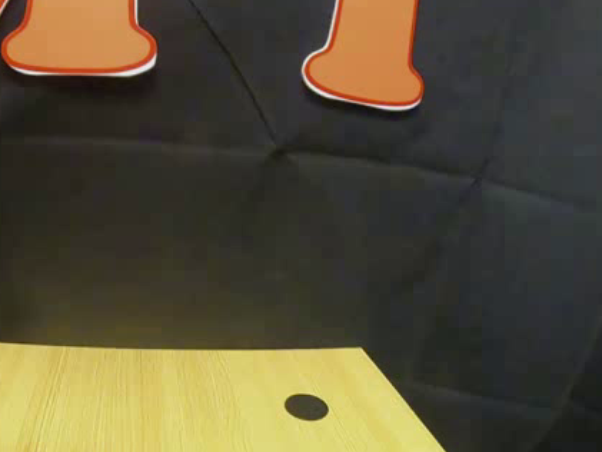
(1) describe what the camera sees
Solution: A light wood-grain surface with a black oval spot sits in front of a creased dark backdrop, with the lower parts of orange cutout shapes showing at the top.
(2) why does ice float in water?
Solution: Ice is less dense than liquid water because water expands when it freezes.
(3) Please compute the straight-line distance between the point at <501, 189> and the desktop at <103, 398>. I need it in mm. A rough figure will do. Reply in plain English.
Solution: Taking depth into account, the point at <501, 189> and the desktop at <103, 398> are 696 mm apart.
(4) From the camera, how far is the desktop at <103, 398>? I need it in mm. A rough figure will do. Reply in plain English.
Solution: The desktop at <103, 398> sits 482 mm from the camera.
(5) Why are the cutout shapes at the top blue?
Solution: They aren't blue, they're orange with a red outline and white edge.
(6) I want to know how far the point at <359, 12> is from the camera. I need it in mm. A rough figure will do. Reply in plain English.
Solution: Judging by eye, the point at <359, 12> is 546 mm from the camera.
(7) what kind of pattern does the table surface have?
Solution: light wood grain
